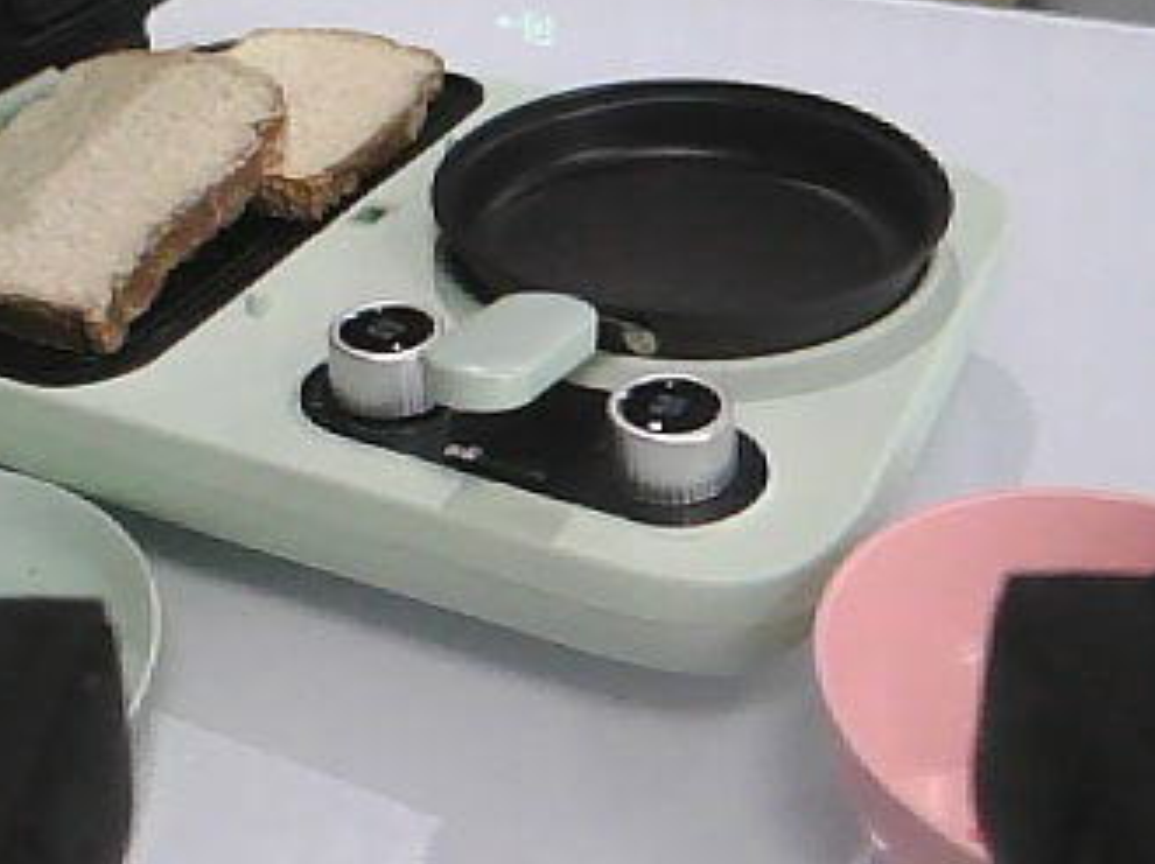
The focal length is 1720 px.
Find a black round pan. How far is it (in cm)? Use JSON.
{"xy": [736, 218], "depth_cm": 57.4}
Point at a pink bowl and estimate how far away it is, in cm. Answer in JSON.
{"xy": [908, 610], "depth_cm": 41.6}
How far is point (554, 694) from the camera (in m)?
0.455
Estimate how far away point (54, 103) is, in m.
0.592
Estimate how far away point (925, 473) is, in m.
0.538
